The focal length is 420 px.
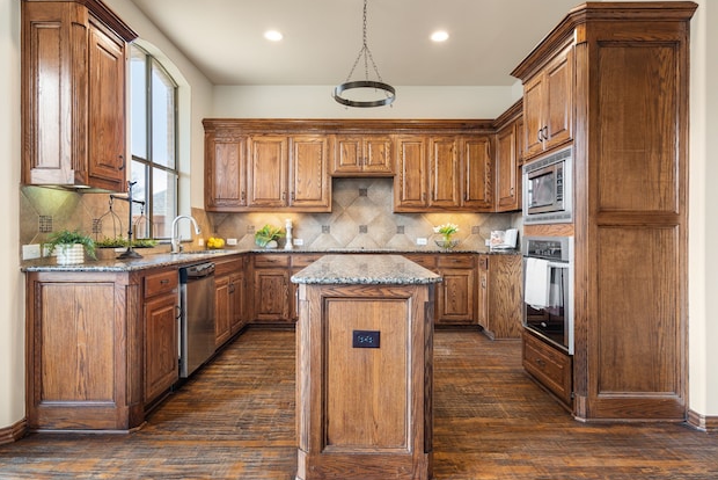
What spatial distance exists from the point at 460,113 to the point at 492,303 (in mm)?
2632

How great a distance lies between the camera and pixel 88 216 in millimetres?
3143

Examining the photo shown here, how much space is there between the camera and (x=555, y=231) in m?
2.90

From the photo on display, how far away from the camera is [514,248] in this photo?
17.1 ft

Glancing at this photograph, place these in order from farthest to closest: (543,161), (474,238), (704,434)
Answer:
(474,238)
(543,161)
(704,434)

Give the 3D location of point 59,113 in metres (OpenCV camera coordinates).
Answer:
(-1.75, -0.74, 2.46)

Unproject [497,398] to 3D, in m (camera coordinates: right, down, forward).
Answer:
(0.98, 1.12, 2.95)

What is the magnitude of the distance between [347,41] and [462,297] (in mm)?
3162

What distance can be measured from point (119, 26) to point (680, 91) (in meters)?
3.64

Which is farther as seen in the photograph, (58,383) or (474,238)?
(474,238)

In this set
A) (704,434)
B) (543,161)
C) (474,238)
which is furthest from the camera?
(474,238)

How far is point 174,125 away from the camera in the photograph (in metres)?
4.90

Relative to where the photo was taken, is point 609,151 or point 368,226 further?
point 368,226

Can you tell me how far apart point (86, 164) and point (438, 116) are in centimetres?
432

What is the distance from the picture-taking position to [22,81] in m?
2.44

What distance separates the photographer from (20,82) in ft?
7.97

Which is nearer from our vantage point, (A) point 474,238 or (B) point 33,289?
(B) point 33,289

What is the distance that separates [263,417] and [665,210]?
2820 mm

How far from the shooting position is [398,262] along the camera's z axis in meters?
2.78

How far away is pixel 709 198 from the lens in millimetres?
2453

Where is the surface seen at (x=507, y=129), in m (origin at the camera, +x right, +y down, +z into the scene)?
(1.74, -1.30, 4.87)

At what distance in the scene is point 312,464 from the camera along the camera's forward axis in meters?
1.93

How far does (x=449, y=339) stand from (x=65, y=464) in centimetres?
356
